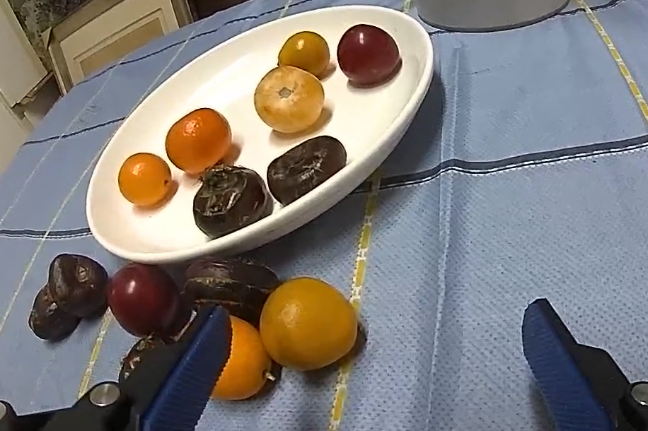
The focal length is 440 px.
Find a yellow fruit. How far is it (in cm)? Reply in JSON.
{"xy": [306, 326], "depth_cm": 14.9}
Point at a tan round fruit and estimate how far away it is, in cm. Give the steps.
Pixel: (287, 96)
Edge pixels: (279, 132), (297, 68)
Apparent span = sqrt((297 - 279)**2 + (132 - 68)**2) = 66 px
True span ~ 4.0 cm
Distance from the camera = focal length * true span / apparent span = 440 * 4.0 / 66 = 26.7 cm
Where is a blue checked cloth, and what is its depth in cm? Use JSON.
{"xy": [526, 182], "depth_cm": 20.1}
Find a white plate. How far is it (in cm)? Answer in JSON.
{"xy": [369, 121], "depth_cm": 26.1}
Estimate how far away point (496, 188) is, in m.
0.20
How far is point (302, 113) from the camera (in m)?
0.26
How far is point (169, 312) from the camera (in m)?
0.19
